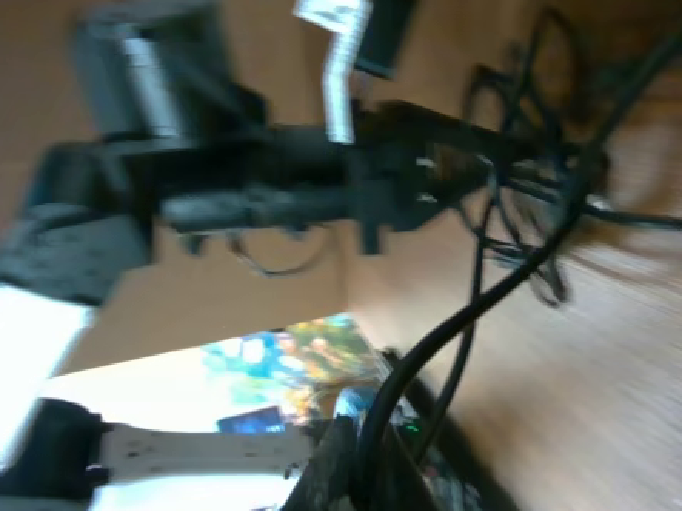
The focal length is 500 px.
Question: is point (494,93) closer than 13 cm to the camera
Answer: No

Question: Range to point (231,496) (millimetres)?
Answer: Around 453 mm

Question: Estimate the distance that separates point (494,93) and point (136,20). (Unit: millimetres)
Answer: Around 208 mm

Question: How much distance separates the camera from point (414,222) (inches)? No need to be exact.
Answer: Around 11 in

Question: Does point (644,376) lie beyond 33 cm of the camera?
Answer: No

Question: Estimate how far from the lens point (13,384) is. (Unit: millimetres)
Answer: Around 297 mm

